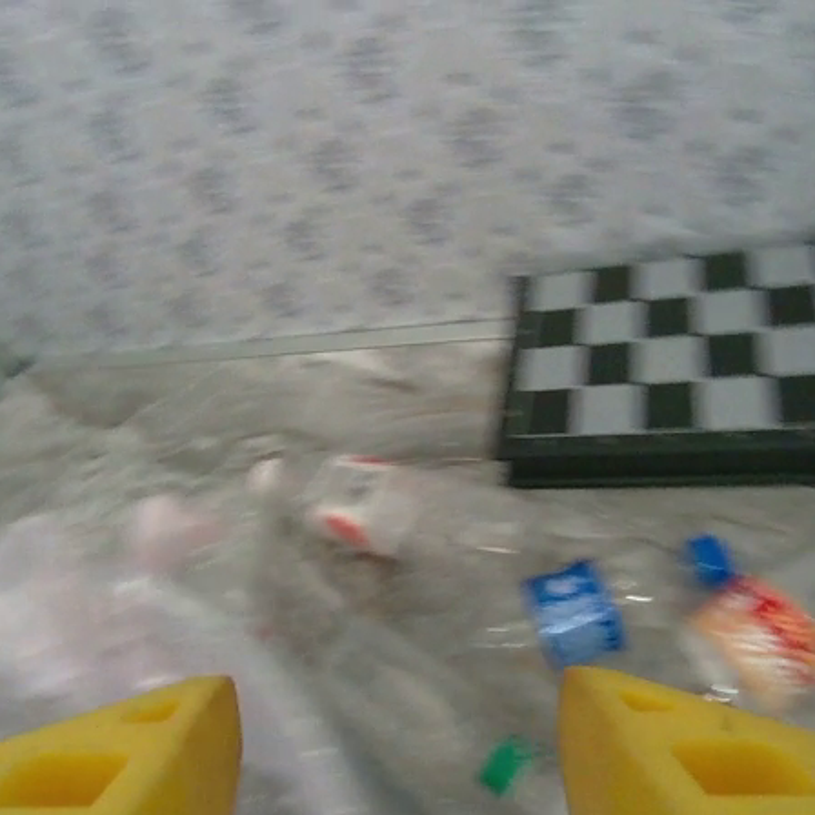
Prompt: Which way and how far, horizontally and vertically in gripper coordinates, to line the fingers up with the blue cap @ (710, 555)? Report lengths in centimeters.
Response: It's 17.9 centimeters to the right and 15.7 centimeters down.

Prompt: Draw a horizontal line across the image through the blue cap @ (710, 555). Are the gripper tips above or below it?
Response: The gripper tips appear below the blue cap @ (710, 555) in the image.

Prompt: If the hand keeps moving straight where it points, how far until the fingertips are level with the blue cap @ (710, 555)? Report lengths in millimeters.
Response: Approximately 261 millimeters.

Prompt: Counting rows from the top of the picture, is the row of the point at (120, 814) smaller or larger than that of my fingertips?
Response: The row number is larger for the point at (120, 814).

